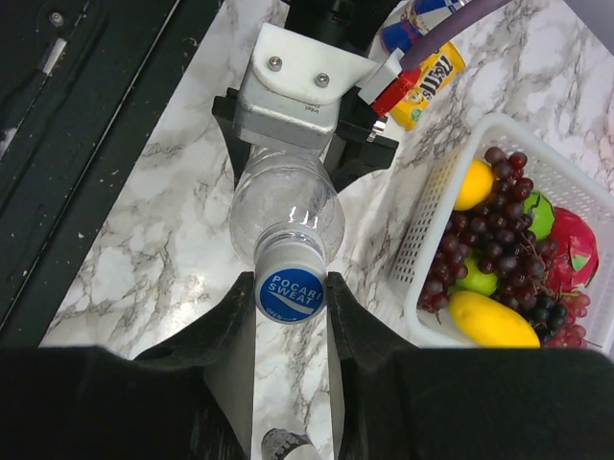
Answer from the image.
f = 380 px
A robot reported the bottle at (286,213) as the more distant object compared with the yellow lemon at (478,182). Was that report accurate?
No
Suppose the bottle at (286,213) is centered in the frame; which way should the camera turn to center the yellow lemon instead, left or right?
Right
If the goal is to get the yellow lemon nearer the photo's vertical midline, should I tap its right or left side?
Right
